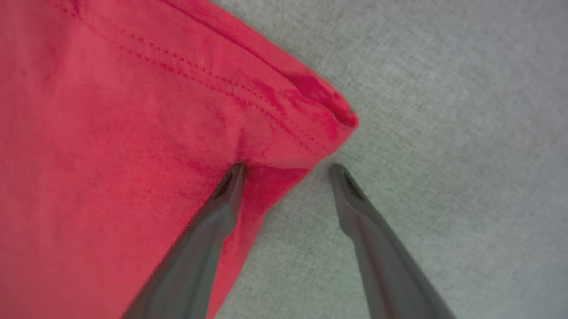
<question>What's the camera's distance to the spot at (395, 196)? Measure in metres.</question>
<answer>approx. 0.120 metres</answer>
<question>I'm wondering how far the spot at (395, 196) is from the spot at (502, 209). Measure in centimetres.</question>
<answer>approx. 8.3 centimetres</answer>
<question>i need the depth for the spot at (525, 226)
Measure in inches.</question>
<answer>approx. 5.6 inches</answer>
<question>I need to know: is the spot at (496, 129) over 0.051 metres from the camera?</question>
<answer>yep</answer>
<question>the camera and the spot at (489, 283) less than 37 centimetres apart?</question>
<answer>yep</answer>
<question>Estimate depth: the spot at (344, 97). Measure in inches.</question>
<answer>approx. 3.9 inches</answer>
